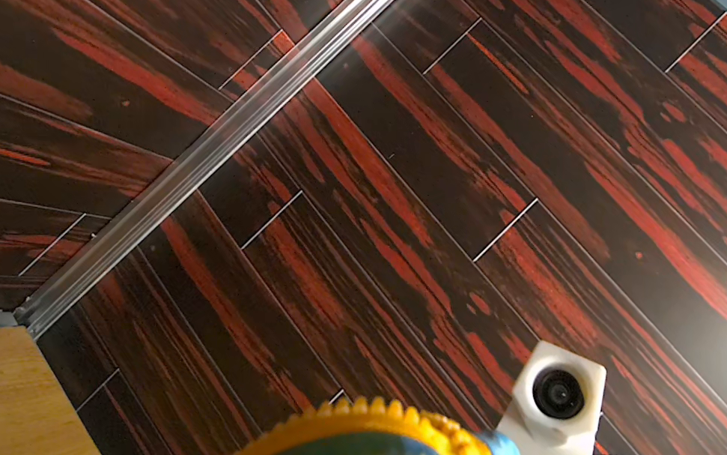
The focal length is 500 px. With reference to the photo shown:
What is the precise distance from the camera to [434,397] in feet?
2.04

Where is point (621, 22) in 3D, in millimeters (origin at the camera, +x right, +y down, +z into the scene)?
(343, -253, 610)

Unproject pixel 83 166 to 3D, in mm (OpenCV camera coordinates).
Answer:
(-313, -66, 636)

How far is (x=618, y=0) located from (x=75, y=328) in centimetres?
85.1

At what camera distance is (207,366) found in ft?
2.33

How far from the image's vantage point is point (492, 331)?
0.61 meters

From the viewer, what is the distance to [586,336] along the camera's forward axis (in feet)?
1.90

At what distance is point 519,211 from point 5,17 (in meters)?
0.53

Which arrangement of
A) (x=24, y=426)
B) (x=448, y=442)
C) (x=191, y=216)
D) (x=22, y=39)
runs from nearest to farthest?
1. (x=448, y=442)
2. (x=22, y=39)
3. (x=24, y=426)
4. (x=191, y=216)

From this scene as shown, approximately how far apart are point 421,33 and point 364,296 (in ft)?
1.14

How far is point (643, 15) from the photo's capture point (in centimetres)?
60.3

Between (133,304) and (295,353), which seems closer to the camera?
(295,353)

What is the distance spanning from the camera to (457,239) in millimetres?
636

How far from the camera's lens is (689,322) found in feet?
1.80

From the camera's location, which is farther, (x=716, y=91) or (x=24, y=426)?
(x=24, y=426)

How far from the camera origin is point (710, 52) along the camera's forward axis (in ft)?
1.88

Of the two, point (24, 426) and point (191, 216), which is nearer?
point (24, 426)

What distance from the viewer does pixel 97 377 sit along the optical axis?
2.477ft

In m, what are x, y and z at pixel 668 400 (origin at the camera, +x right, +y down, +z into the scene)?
(0.357, 0.189, 0.546)

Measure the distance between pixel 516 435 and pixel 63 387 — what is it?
2.410 ft

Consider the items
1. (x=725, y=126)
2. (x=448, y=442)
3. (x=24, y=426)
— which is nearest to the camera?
(x=448, y=442)

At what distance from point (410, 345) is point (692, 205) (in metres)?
0.38

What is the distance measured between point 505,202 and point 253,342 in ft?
1.22
